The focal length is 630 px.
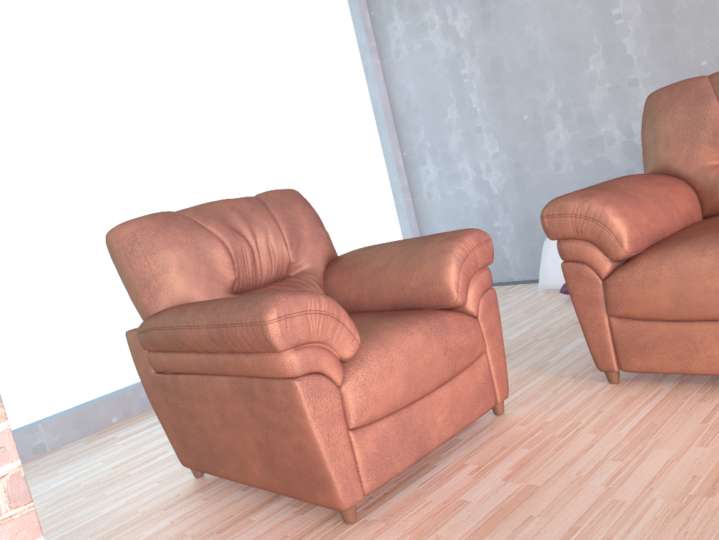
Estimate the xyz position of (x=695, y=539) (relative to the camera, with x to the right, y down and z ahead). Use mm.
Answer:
(656, 526, 1239)

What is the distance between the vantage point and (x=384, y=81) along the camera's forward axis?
187 inches

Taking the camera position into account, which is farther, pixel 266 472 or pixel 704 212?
pixel 704 212

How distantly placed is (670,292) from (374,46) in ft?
11.2

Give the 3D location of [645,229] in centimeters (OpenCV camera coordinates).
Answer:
(91, -13, 203)

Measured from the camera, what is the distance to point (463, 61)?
4.23 meters

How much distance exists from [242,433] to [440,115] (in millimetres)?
3233

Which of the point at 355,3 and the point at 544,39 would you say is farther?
the point at 355,3

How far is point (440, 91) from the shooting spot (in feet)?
14.5

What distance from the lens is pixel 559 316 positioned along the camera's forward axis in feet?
10.5

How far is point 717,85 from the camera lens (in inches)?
93.9

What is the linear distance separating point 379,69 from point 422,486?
3.65 metres

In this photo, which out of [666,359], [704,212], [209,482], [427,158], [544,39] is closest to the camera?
[666,359]

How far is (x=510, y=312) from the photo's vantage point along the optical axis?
11.6 ft

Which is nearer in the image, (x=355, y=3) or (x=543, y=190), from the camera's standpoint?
(x=543, y=190)

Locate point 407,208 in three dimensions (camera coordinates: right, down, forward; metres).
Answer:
(0.36, -0.47, 4.80)

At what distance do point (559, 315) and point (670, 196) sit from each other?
1081mm

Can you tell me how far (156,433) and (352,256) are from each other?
1274 millimetres

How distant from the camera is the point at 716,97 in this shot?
237cm

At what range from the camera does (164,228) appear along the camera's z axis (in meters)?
2.10

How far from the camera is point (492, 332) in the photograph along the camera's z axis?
206cm

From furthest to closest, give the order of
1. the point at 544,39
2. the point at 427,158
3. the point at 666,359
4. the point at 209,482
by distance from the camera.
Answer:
the point at 427,158 > the point at 544,39 > the point at 209,482 > the point at 666,359

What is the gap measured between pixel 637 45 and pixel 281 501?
3.02m
